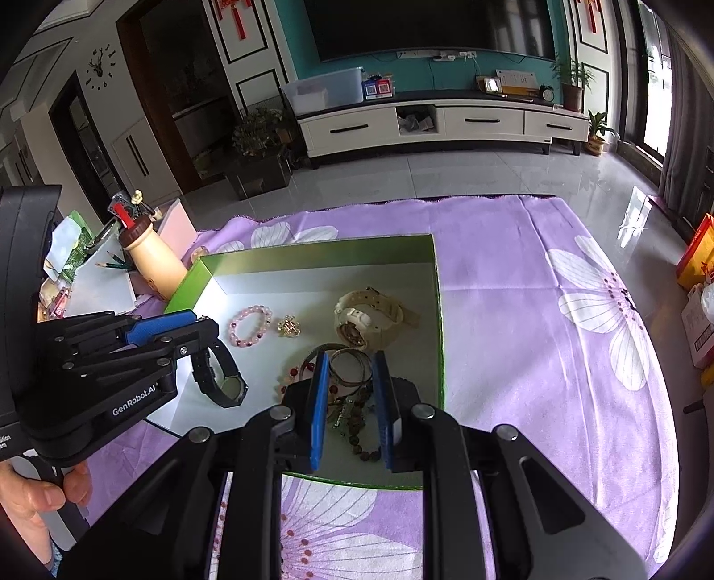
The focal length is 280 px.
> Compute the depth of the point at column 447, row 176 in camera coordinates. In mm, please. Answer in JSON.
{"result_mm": 1350}
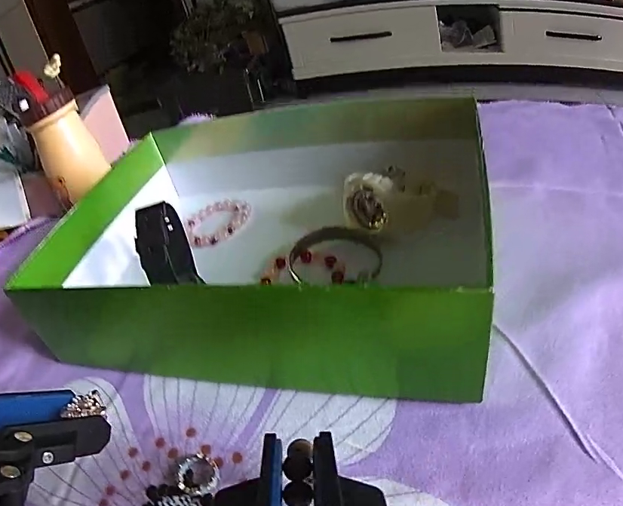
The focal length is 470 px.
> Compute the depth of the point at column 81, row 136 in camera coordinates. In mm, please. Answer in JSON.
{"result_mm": 441}
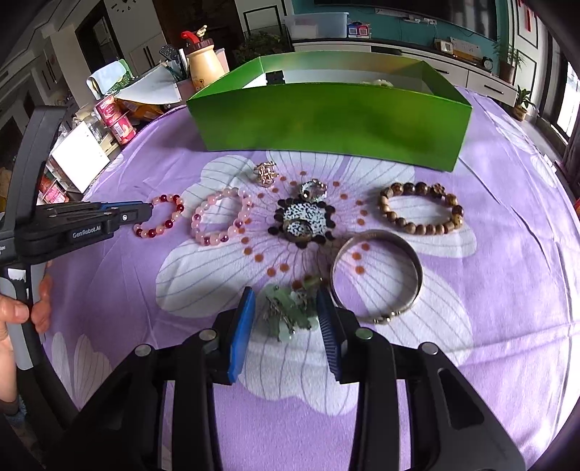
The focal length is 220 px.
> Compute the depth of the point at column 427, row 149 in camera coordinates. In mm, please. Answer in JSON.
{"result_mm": 160}
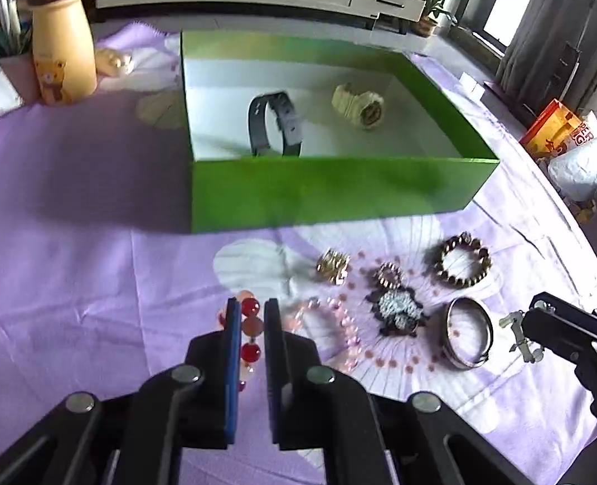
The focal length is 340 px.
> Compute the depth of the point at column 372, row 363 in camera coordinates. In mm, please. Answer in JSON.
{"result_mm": 223}
